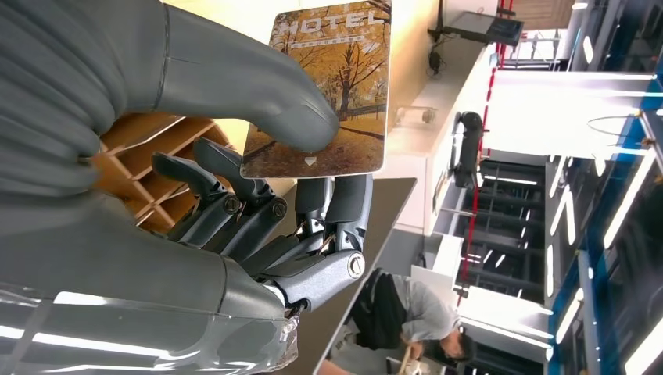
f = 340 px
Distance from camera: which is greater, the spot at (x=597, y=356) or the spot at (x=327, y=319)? the spot at (x=597, y=356)
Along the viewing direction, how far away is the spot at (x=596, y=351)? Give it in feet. around 11.2 feet
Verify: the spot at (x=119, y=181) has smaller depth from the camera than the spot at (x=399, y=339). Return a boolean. true
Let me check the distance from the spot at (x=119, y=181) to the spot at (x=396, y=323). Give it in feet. around 7.9 feet
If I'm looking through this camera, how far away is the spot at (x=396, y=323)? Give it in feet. around 7.8 feet
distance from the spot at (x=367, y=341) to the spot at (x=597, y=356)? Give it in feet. around 9.1 feet
